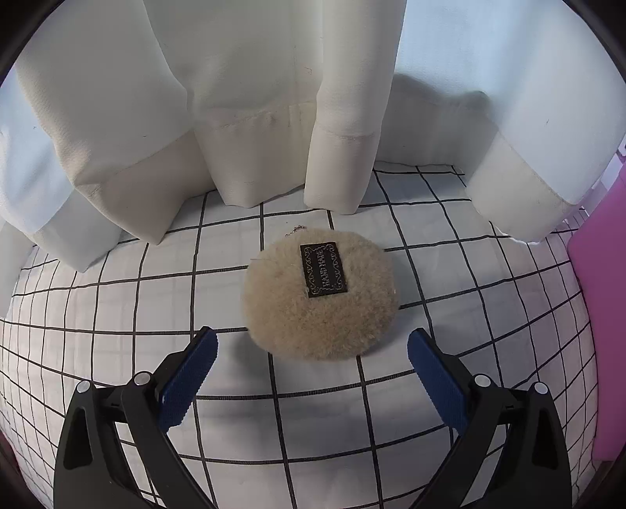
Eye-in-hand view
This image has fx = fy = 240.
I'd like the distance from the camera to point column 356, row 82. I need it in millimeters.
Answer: 78 millimeters.
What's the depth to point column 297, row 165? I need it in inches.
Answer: 6.0 inches.
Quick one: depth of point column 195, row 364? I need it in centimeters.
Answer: 8.5 centimeters.
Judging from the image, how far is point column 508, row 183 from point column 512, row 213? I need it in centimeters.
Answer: 2.7 centimeters.
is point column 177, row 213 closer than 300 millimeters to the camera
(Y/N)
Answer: Y.
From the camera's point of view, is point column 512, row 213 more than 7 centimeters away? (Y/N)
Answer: Y.
